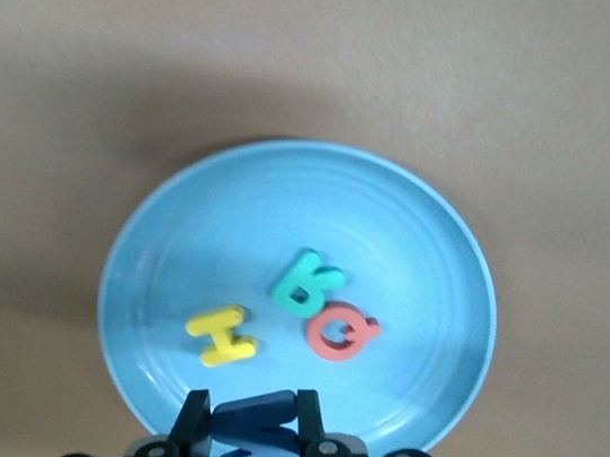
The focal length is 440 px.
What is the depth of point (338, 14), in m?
0.191
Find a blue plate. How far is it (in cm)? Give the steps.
Position in the image: (213, 239)
Edges: (104, 270), (494, 319)
Apparent span = √((494 − 104)² + (319 − 270)²) = 393 px
Real span ≈ 18.8 cm
Distance from the camera = focal length × real span ÷ apparent span = 440 × 18.8 ÷ 393 = 21.0 cm
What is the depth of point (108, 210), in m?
0.226
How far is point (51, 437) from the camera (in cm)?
27.7
